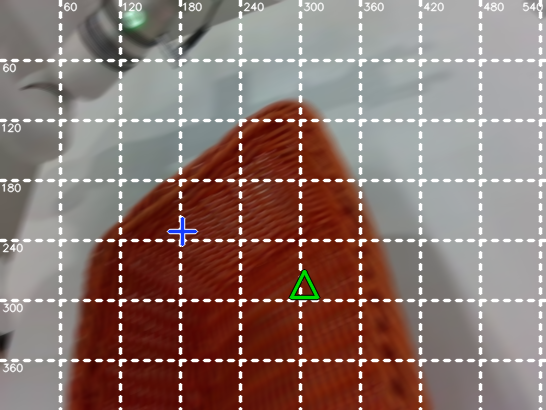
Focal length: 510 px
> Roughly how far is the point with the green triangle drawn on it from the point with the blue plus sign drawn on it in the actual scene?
4.3 inches
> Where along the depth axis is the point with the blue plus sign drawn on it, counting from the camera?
16.8 inches
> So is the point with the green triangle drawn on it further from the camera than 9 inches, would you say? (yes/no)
Yes
